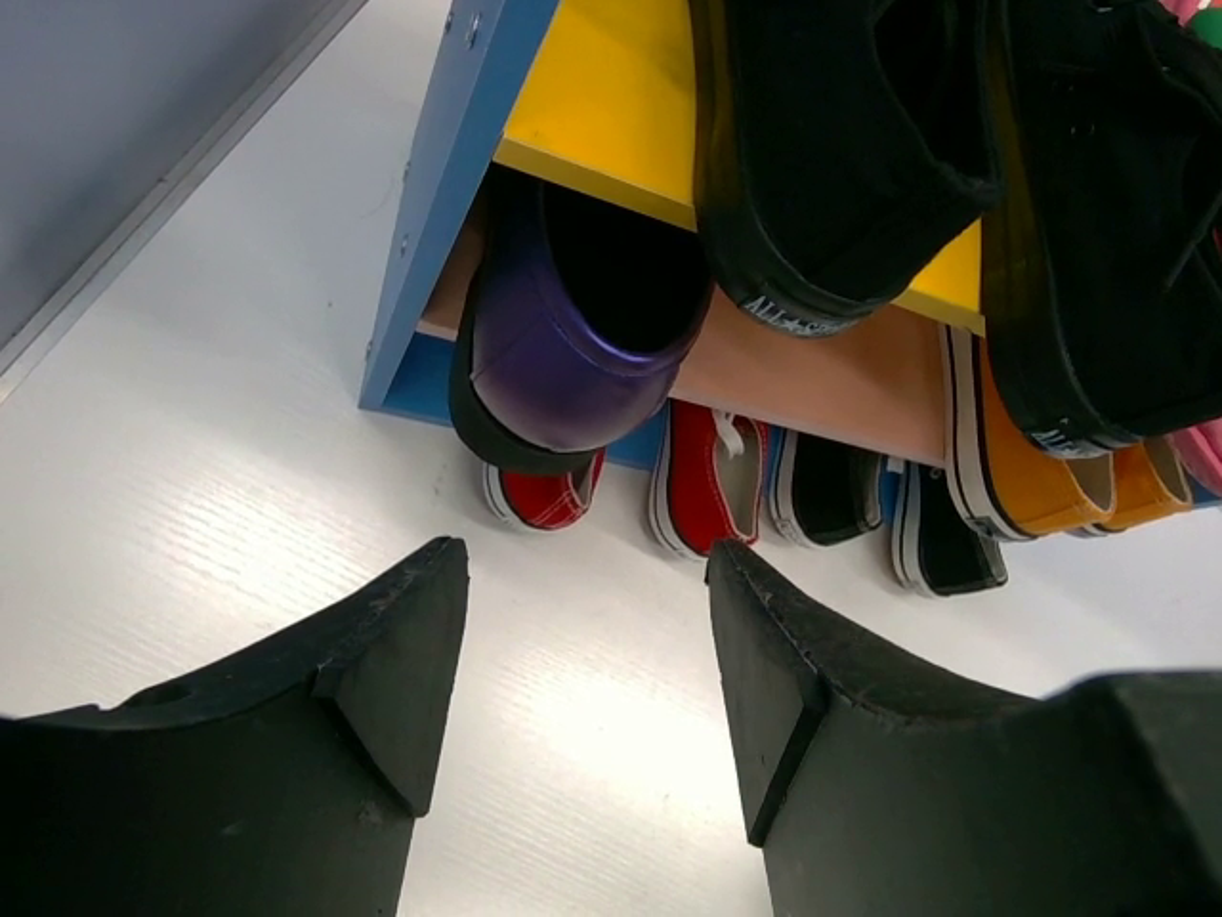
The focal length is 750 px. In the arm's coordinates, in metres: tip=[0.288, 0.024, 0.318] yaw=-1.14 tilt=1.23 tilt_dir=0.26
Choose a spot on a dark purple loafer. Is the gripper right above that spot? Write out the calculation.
Dark purple loafer: pixel (587, 300)
Where the gripper would land: (381, 647)
Error right in the image ≈ 0.028 m
Error up in the image ≈ 0.100 m
Image right, in the arm's axes = (cos(yaw), sin(yaw)) = (cos(-1.14), sin(-1.14)) = (0.418, -0.909)
Image up, in the arm's axes = (-sin(yaw), cos(yaw)) = (0.909, 0.418)
Move = error right × image right + error up × image up = 0.028 × (0.418, -0.909) + 0.100 × (0.909, 0.418) = (0.103, 0.016) m
New position = tip + move = (0.288, 0.024) + (0.103, 0.016) = (0.391, 0.040) m
Length of the move = √(0.103² + 0.016²) = 0.104 m
Lined up (within 0.02 m)? 0.104 ≥ 0.02, so no
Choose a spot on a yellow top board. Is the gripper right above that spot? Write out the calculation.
Yellow top board: pixel (604, 113)
Where the gripper would land: (381, 647)
Error right in the image ≈ 0.016 m
Error up in the image ≈ 0.139 m
Image right, in the arm's axes = (cos(yaw), sin(yaw)) = (cos(-1.14), sin(-1.14)) = (0.418, -0.909)
Image up, in the arm's axes = (-sin(yaw), cos(yaw)) = (0.909, 0.418)
Move = error right × image right + error up × image up = 0.016 × (0.418, -0.909) + 0.139 × (0.909, 0.418) = (0.133, 0.044) m
New position = tip + move = (0.288, 0.024) + (0.133, 0.044) = (0.421, 0.068) m
Length of the move = √(0.133² + 0.044²) = 0.140 m
Lined up (within 0.02 m)? 0.140 ≥ 0.02, so no
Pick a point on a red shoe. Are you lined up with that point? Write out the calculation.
Red shoe: pixel (707, 486)
Where the gripper would land: (381, 647)
Error right in the image ≈ 0.173 m
Error up in the image ≈ 0.094 m
Image right, in the arm's axes = (cos(yaw), sin(yaw)) = (cos(-1.14), sin(-1.14)) = (0.418, -0.909)
Image up, in the arm's axes = (-sin(yaw), cos(yaw)) = (0.909, 0.418)
Move = error right × image right + error up × image up = 0.173 × (0.418, -0.909) + 0.094 × (0.909, 0.418) = (0.158, -0.118) m
New position = tip + move = (0.288, 0.024) + (0.158, -0.118) = (0.446, -0.094) m
Length of the move = √(0.158² + (-0.118)²) = 0.197 m
Lined up (within 0.02 m)? 0.197 ≥ 0.02, so no
